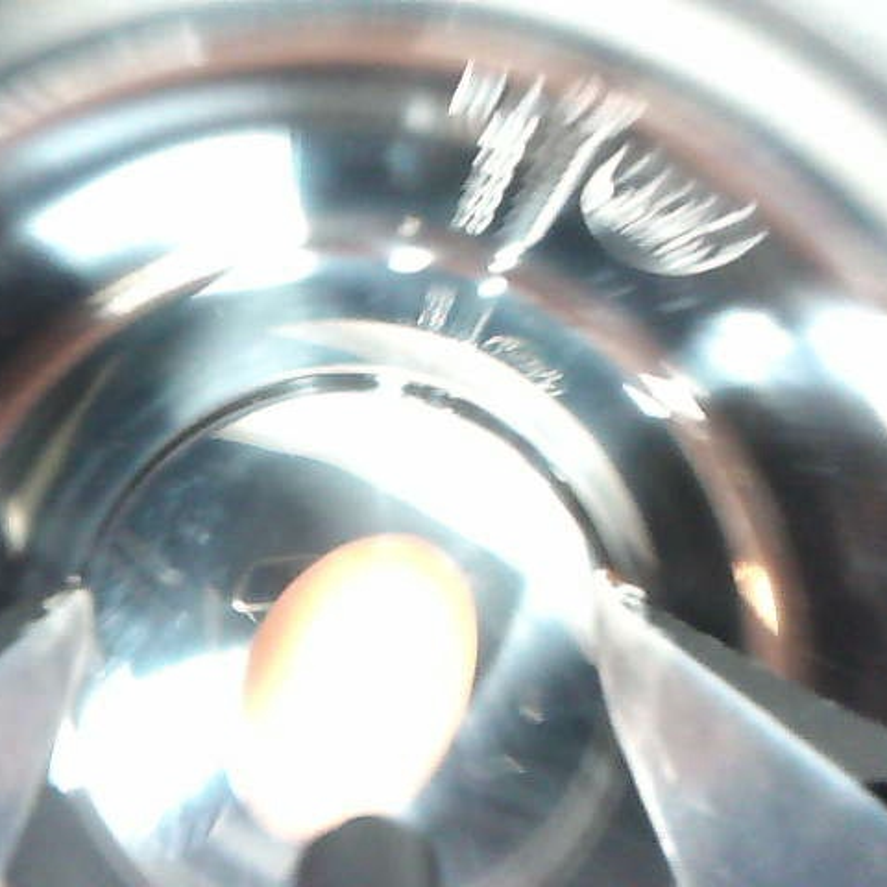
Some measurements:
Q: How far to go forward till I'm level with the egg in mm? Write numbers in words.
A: nineteen millimetres
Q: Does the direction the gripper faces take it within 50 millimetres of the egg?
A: yep
